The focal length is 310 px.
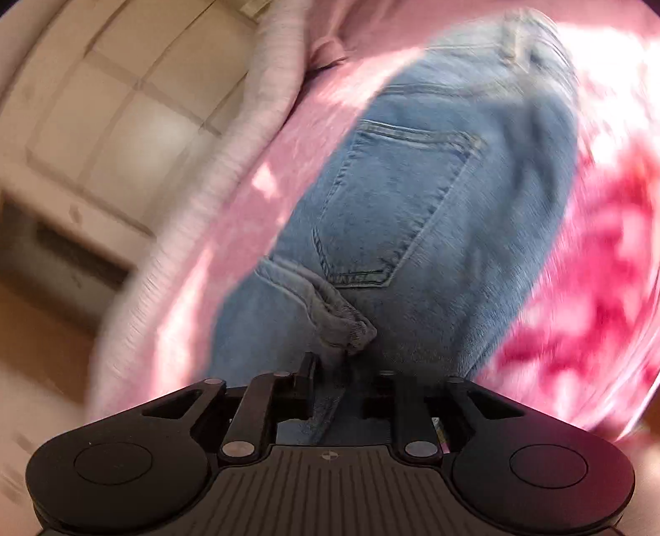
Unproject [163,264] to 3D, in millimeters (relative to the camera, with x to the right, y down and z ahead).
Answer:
(-458, -16, 772)

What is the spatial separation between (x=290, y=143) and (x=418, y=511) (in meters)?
0.71

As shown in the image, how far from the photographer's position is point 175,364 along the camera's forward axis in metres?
0.54

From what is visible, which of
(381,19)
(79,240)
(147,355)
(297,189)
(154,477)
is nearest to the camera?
(154,477)

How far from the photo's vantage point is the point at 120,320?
85.5 cm

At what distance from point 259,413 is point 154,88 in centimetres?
231.0

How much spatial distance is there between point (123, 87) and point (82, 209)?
0.90 m

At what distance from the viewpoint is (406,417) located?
7.0 cm

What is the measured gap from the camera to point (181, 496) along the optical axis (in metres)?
0.04

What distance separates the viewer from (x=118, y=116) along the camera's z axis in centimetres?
157.4

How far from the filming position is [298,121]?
72.0 cm

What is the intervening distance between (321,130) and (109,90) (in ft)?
6.57

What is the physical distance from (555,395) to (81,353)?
8.728ft

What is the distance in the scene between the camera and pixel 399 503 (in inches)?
1.61

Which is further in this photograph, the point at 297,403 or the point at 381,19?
the point at 381,19

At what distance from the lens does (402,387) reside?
88 mm

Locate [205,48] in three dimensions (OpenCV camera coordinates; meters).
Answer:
(-0.848, -1.532, 1.635)

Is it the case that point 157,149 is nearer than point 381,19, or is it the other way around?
point 381,19

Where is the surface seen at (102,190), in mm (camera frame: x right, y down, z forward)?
(-1583, -568, 1704)

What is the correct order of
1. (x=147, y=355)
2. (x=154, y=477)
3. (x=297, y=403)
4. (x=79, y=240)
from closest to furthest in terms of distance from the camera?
1. (x=154, y=477)
2. (x=297, y=403)
3. (x=147, y=355)
4. (x=79, y=240)

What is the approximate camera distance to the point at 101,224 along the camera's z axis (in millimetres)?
1774

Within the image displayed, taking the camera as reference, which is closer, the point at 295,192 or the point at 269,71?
the point at 295,192

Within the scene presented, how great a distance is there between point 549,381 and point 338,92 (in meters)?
0.68
